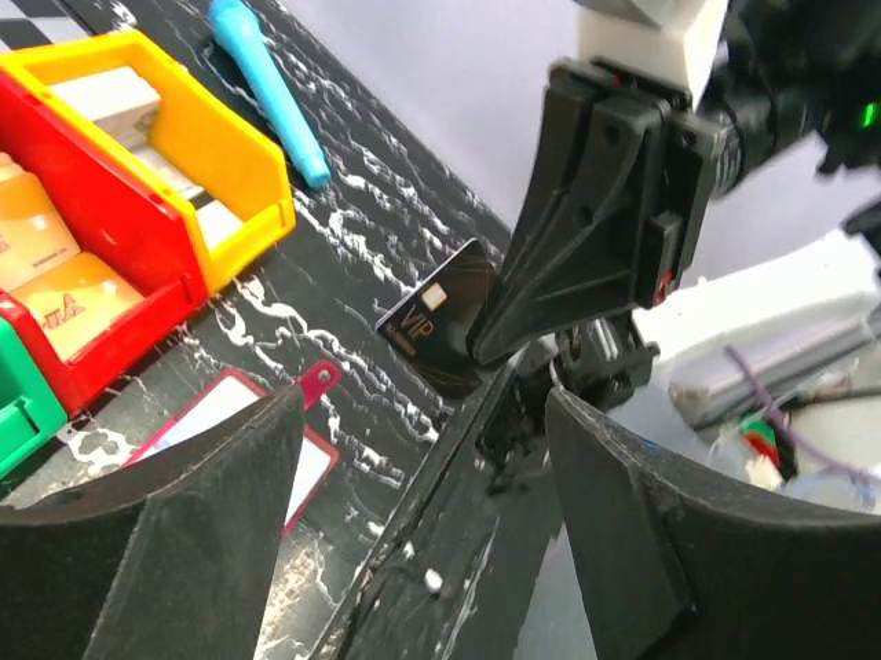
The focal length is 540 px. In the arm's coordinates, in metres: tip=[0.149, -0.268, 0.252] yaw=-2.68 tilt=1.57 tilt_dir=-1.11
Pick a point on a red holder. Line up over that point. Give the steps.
Red holder: at (120, 223)
Going straight down, the gripper lands at: (179, 591)
Offset right in the picture ≈ -0.110 m
Offset up in the picture ≈ 0.196 m
Picture right, in the arm's axes = (cos(yaw), sin(yaw)) = (cos(-2.68), sin(-2.68)) = (-0.895, -0.445)
Picture up, in the arm's axes = (-sin(yaw), cos(yaw)) = (0.445, -0.895)
Move = offset right × picture right + offset up × picture up = -0.110 × (-0.895, -0.445) + 0.196 × (0.445, -0.895) = (0.186, -0.126) m
Target = tip + move = (0.149, -0.268) + (0.186, -0.126) = (0.335, -0.394) m
Distance to move = √(0.186² + (-0.126)²) = 0.225 m
Lined up to begin with (within 0.02 m)? 0.225 ≥ 0.02, so no
